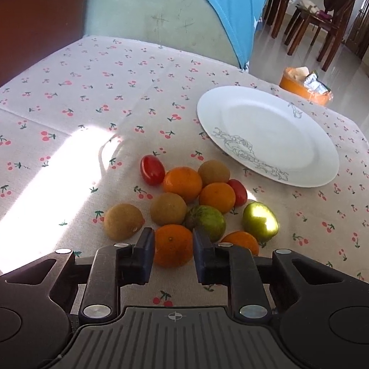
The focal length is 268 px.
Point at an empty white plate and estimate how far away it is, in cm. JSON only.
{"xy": [269, 133], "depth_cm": 34.5}
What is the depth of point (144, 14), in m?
0.433
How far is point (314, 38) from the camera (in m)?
2.655
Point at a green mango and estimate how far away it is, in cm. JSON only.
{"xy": [260, 221], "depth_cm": 21.3}
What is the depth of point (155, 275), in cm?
18.2
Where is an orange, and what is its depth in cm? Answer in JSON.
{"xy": [173, 245], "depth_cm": 18.1}
